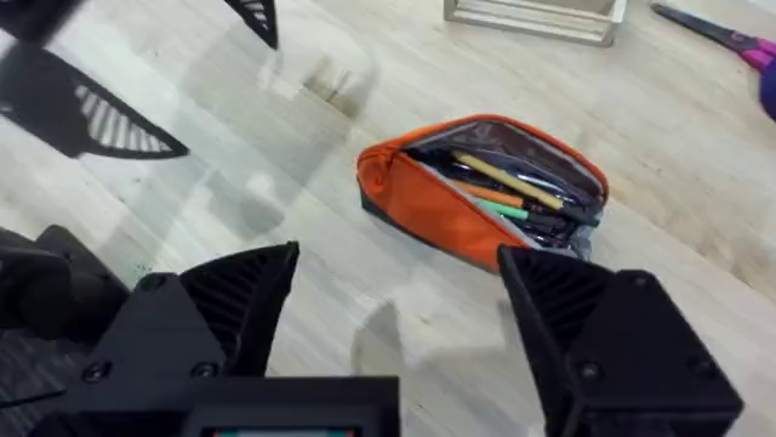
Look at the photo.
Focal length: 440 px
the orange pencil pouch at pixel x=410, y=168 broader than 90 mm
yes
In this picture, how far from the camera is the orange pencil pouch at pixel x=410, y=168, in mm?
roughly 382 mm
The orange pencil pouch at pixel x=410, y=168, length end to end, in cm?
roughly 20.6 cm
